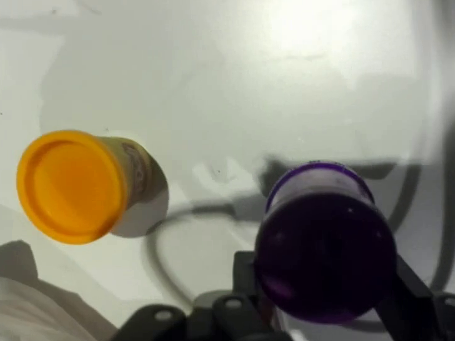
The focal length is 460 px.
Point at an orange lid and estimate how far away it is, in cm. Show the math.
Position in the image: (69, 179)
Edge pixels: (35, 141), (107, 232)
Size in pixels = √((107 − 35)² + (232 − 141)²) = 116 px
Real size ≈ 5.0 cm
Distance from the camera = focal length × real size ÷ size in pixels = 460 × 5.0 ÷ 116 = 19.8 cm
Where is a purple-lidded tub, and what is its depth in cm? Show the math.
Position in the image: (324, 248)
Edge pixels: (255, 242), (394, 242)
Size in pixels = 394 − 255 = 139 px
Real size ≈ 4.3 cm
Distance from the camera = focal length × real size ÷ size in pixels = 460 × 4.3 ÷ 139 = 14.2 cm
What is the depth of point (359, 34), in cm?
21.3
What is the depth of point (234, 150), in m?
0.240
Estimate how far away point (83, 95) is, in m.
0.250
